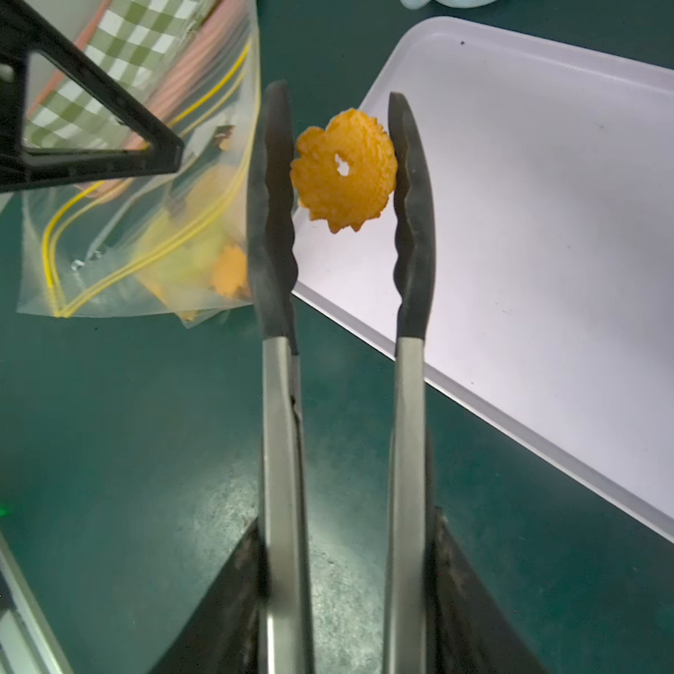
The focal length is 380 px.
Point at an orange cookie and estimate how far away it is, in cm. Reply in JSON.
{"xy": [345, 200], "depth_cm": 11.3}
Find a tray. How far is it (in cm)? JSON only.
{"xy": [652, 202], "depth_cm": 26.9}
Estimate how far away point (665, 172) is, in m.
0.271
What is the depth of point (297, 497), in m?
0.076
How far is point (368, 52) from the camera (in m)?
0.381
